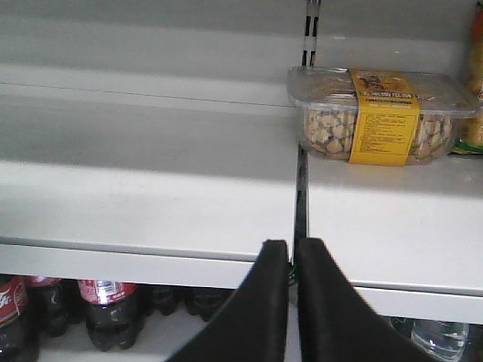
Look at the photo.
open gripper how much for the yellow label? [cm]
Approximately 7.1cm.
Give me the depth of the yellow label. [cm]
Approximately 53.3cm.
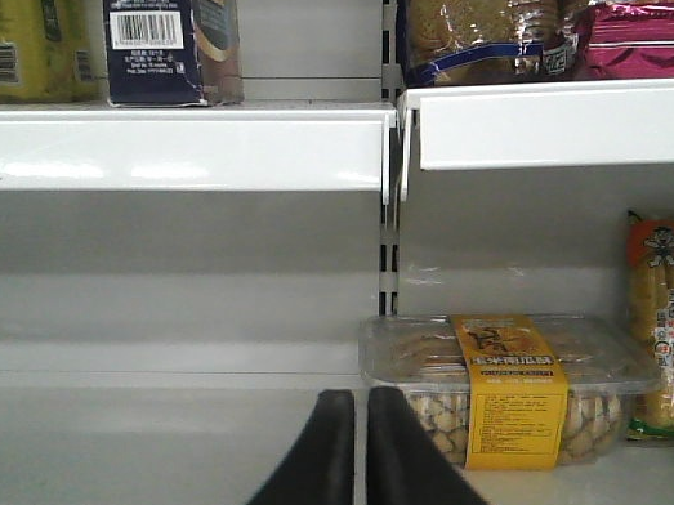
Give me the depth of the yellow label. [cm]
Approximately 48.6cm.
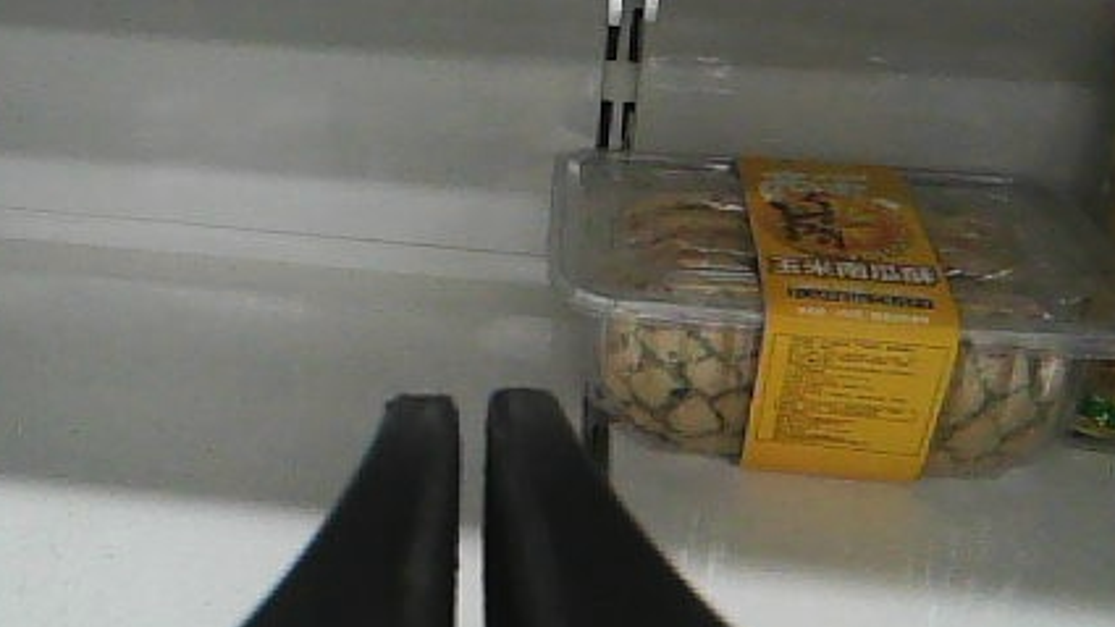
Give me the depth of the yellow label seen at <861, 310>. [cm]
Approximately 49.7cm.
